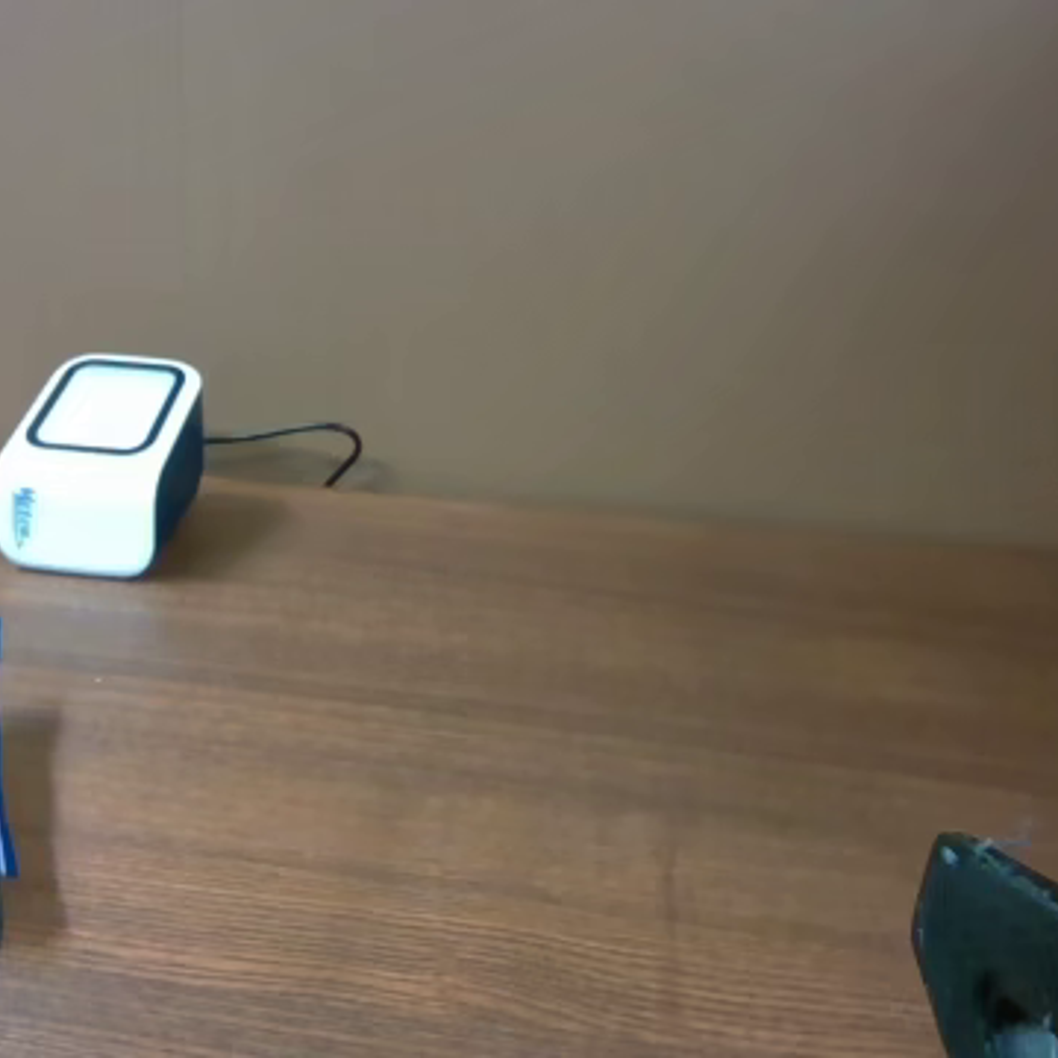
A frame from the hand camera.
Q1. In the robot's view, is the white barcode scanner narrower than 30 cm? Reply YES or NO.
A1. YES

Q2. With the gripper camera fixed, should the white barcode scanner be shifted right or left to centre it horizontally?
A2. Right

